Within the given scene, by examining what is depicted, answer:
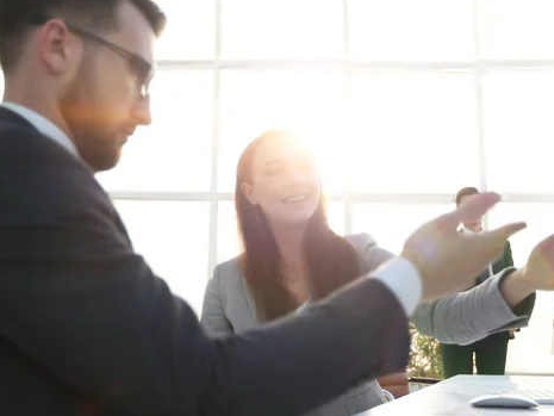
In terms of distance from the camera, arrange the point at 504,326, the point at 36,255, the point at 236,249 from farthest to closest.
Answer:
1. the point at 236,249
2. the point at 504,326
3. the point at 36,255

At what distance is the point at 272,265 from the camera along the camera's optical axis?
184cm

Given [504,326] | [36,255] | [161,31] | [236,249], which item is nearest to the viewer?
[36,255]

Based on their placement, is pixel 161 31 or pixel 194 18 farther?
pixel 194 18

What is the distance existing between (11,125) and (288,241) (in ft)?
4.51

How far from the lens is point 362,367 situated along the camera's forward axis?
1.90ft

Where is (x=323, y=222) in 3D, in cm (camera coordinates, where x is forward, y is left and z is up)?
(190, -14, -4)

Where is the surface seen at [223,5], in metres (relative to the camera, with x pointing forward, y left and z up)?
(5.83, 0.51, 1.92)

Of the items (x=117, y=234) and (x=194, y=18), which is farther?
(x=194, y=18)

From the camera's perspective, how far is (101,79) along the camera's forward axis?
747 mm

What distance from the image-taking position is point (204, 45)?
19.1 feet

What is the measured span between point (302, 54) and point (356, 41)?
1.74ft

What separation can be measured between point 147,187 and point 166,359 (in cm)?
522

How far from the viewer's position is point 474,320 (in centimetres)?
142

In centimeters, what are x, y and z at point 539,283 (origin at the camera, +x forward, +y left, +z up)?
(121, -52, -15)

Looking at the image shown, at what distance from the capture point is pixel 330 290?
1.70 meters

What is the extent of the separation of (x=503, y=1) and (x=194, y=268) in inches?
148

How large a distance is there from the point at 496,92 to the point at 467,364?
2712 millimetres

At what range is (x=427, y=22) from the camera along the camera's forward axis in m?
5.68

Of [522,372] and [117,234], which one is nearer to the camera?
[117,234]

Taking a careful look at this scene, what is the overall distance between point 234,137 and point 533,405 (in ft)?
15.7

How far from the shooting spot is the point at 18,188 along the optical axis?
0.54m

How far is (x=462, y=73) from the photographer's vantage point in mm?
5646
